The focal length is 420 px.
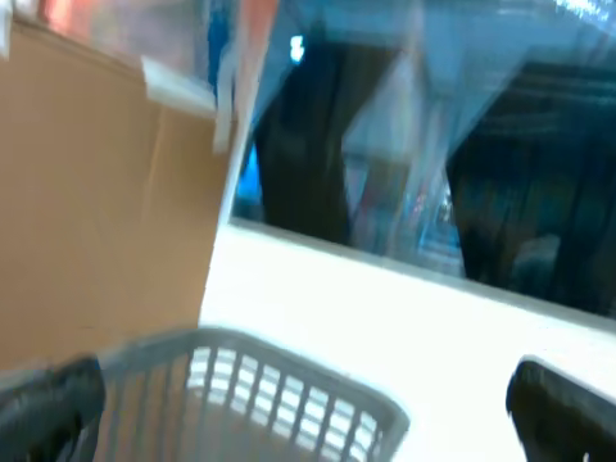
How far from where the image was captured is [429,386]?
2.418 feet

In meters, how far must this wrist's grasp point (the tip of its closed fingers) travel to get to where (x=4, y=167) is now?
0.524

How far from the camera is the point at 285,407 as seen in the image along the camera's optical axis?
0.529 meters

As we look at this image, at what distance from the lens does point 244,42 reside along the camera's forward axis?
801 mm

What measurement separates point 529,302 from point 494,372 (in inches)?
5.25

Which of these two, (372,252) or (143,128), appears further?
(372,252)

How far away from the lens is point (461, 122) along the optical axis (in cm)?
75.3

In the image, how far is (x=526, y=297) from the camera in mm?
711

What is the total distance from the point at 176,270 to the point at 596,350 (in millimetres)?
722

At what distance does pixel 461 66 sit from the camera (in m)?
0.753

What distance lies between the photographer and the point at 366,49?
811 millimetres

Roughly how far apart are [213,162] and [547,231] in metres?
0.612

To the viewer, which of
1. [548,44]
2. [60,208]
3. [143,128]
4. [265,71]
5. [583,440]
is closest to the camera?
[583,440]

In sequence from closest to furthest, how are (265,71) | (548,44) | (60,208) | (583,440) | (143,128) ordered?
(583,440)
(60,208)
(143,128)
(548,44)
(265,71)

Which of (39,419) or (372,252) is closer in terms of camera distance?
(39,419)

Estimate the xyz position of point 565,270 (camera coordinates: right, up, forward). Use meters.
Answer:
(0.431, -0.066, 0.697)

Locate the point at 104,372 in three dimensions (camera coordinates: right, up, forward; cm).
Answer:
(-20.8, -14.5, 42.1)

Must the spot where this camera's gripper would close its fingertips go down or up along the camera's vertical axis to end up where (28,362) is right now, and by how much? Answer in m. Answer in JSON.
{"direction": "down", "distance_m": 0.145}

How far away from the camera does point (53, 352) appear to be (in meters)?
0.588

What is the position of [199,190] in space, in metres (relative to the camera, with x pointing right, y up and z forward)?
(-0.207, 0.077, 0.791)

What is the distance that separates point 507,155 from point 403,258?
0.256 metres

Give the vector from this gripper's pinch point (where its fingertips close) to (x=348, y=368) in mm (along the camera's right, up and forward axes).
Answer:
(78, -226, 691)

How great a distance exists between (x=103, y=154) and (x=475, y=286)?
2.106ft

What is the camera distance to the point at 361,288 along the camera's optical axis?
0.780m

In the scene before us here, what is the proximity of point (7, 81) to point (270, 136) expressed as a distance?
50.0 cm

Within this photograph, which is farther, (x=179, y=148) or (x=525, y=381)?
(x=179, y=148)

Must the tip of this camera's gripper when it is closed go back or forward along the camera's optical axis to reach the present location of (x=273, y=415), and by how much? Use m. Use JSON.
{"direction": "forward", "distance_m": 0.440}
